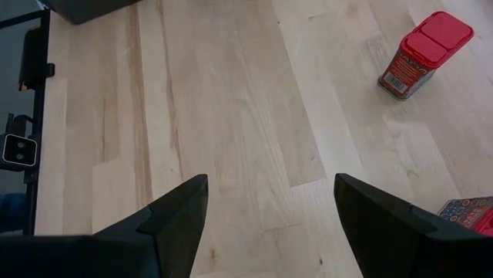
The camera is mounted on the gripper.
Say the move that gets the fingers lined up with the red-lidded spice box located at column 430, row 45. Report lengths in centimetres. right 18.4 centimeters, up 5.7 centimeters
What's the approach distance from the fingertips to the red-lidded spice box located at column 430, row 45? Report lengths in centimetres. ~18.4 centimeters
